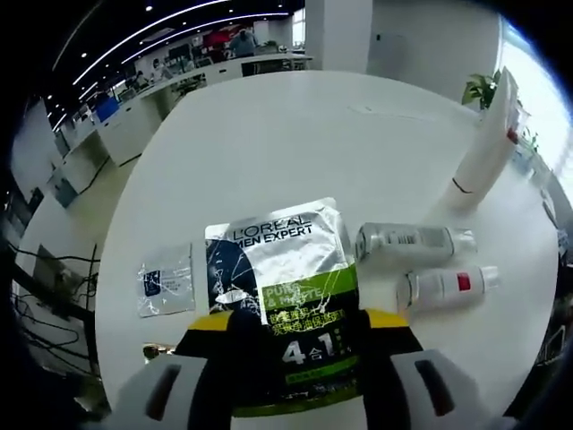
### Guess how far the white round table at (286, 134) is from the lens.
A) 10.0 in
B) 21.5 in
A) 10.0 in

### What depth would a depth sensor at the camera report for point (194, 230)?
A) 12.6 in
B) 3.2 in
C) 6.4 in
D) 25.1 in
C) 6.4 in

### I'd like the distance from the camera to point (410, 270).
A) 18.2 in
B) 9.1 in
C) 36.4 in
D) 4.6 in
D) 4.6 in

